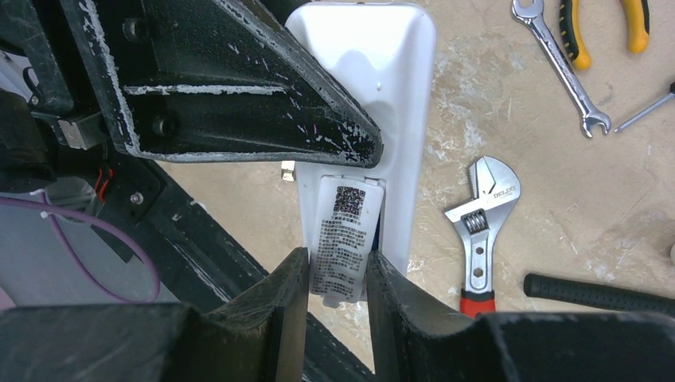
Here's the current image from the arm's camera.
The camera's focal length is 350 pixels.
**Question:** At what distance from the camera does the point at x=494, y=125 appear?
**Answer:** 30.5 cm.

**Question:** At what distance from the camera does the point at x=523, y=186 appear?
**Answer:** 30.6 cm.

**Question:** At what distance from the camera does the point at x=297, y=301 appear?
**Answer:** 8.8 cm.

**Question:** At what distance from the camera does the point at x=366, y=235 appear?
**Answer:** 13.6 cm.

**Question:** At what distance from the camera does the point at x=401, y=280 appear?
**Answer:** 10.2 cm.

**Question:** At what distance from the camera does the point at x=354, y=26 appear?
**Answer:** 10.2 cm.

